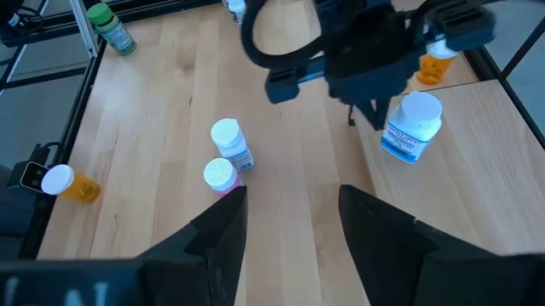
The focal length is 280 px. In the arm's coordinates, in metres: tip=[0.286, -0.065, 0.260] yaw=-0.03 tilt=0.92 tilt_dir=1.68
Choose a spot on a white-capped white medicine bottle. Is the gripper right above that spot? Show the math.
White-capped white medicine bottle: at (415, 122)
Where the gripper would land: (319, 279)
Gap right in the picture ≈ 0.113 m
Gap up in the picture ≈ 0.132 m
Picture right, in the arm's axes = (cos(yaw), sin(yaw)) = (cos(-0.03), sin(-0.03)) = (1.000, -0.030)
Picture up, in the arm's axes = (-sin(yaw), cos(yaw)) = (0.030, 1.000)
Move = gap right · picture right + gap up · picture up = 0.113 · (1.000, -0.030) + 0.132 · (0.030, 1.000) = (0.117, 0.129) m
New position = tip + move = (0.286, -0.065) + (0.117, 0.129) = (0.403, 0.064) m
Distance to move = √(0.117² + 0.129²) = 0.174 m
Lined up (within 0.02 m)? 0.174 ≥ 0.02, so no
